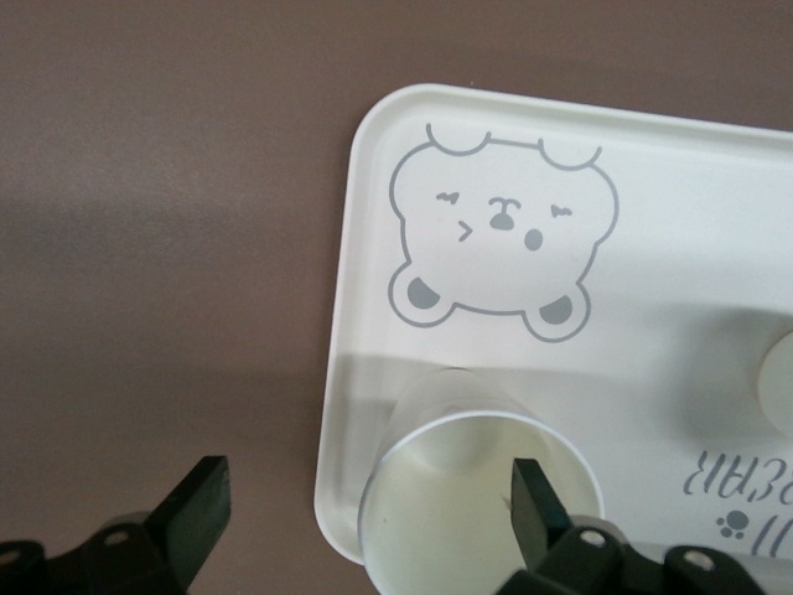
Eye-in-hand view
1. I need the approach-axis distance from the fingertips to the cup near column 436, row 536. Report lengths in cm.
About 1.9 cm
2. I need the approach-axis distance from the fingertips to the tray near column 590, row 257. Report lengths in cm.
About 6.2 cm
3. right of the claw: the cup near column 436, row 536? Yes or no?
Yes
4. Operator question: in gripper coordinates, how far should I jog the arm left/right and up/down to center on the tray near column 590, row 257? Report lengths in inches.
3.8 in to the right and 3.1 in up
